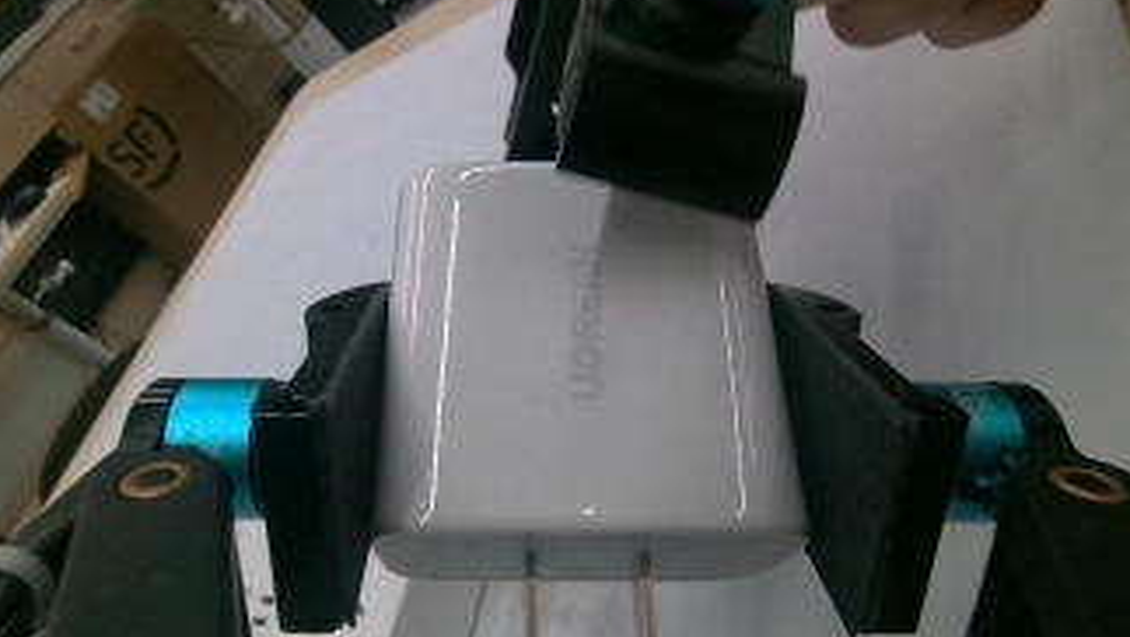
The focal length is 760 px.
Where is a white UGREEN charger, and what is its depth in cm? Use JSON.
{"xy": [592, 453], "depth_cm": 8.8}
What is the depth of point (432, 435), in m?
0.090
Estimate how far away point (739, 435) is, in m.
0.089
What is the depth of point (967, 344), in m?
0.178
